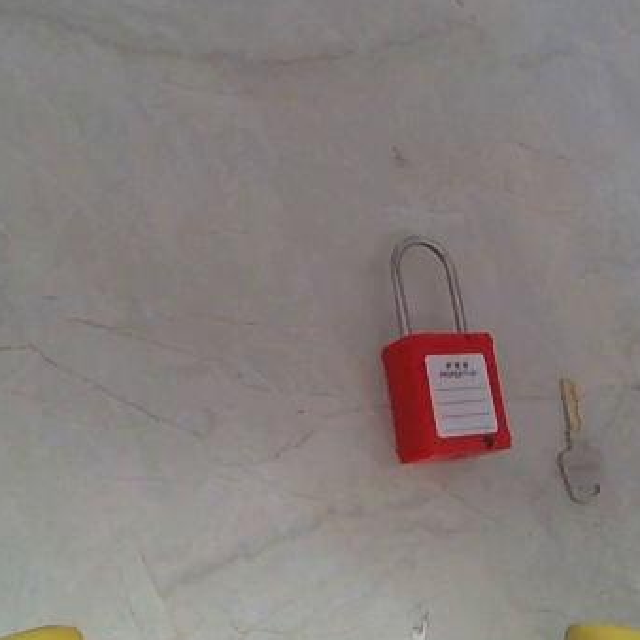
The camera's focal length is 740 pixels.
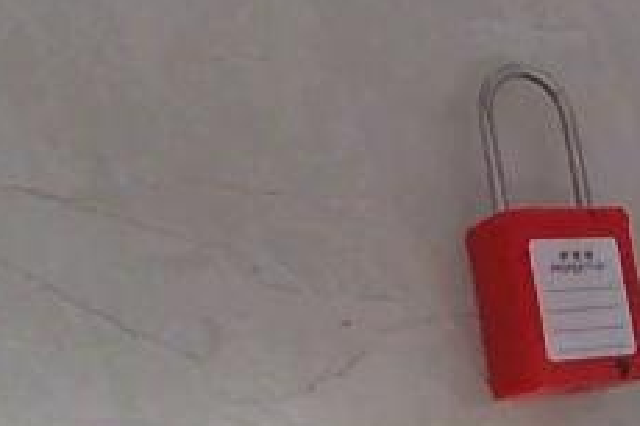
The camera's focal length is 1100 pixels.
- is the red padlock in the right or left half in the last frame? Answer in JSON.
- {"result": "right"}
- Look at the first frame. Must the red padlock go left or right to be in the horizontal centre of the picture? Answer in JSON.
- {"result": "left"}
